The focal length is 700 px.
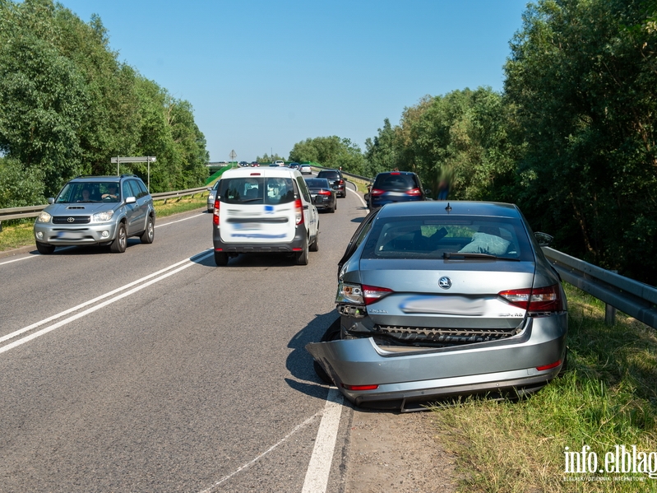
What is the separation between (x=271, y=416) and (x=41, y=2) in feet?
204

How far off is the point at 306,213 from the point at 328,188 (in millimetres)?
19337

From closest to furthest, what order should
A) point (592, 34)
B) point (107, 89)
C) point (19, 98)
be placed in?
point (592, 34)
point (19, 98)
point (107, 89)

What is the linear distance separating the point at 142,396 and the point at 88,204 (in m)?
12.1

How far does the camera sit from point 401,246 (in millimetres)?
5625

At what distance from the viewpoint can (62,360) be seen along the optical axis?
6.80 m

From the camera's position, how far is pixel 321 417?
517 centimetres

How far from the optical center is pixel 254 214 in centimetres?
1403

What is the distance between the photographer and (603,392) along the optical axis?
17.4 feet

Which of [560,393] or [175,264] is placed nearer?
[560,393]

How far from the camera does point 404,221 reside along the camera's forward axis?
234 inches

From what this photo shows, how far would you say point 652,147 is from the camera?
69.5 ft

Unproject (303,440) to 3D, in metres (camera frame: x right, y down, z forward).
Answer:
(-0.16, 1.30, 4.69)

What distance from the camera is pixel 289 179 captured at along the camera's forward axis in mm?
14511

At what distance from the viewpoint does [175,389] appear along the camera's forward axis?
19.2ft

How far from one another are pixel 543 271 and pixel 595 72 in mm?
19891

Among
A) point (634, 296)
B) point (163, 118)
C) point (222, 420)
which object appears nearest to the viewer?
point (222, 420)

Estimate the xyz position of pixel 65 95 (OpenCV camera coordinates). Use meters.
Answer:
(-13.90, -7.95, 37.00)

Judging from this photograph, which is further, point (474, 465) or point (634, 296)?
point (634, 296)

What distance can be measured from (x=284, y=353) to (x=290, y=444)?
2.47 metres

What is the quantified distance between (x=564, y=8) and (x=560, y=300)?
88.7 ft

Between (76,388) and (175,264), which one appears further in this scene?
(175,264)

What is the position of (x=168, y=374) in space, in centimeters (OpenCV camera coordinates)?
(-144, 115, 633)
